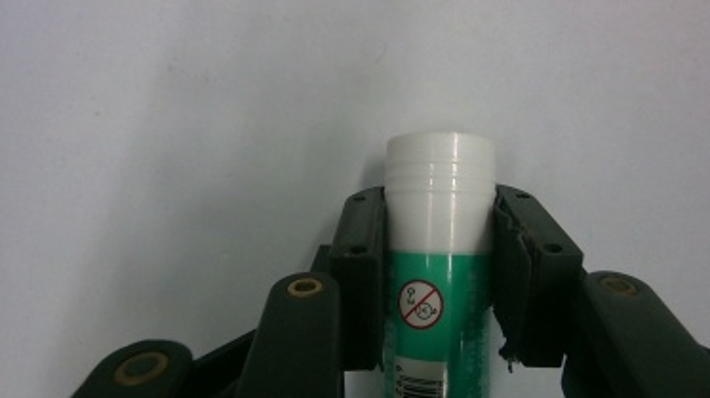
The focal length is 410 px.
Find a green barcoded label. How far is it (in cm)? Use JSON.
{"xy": [434, 345], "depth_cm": 8.0}
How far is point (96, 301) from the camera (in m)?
0.111
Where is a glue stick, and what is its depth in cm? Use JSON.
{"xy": [440, 164], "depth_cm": 8.4}
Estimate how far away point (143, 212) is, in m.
0.112
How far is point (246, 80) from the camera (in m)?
0.114
